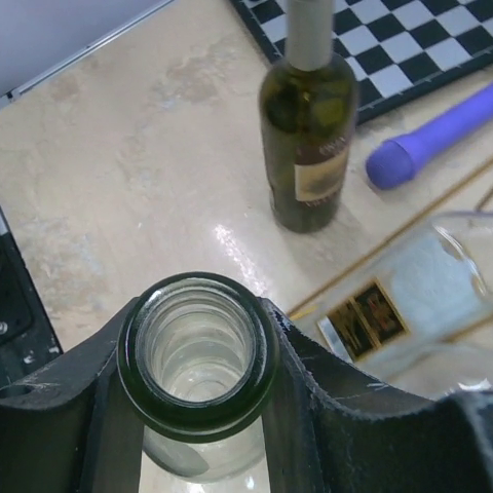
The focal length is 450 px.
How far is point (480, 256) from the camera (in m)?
0.27
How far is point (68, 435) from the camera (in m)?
0.06
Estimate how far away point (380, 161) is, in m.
0.45
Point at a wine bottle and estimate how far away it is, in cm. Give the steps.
Position in the image: (309, 100)
Endpoints: (260, 116), (355, 116)
Size in the image = 355 - 260 = 95 px
Actual size: about 6.8 cm
Depth = focal length * actual size / size in the image = 450 * 6.8 / 95 = 32.2 cm
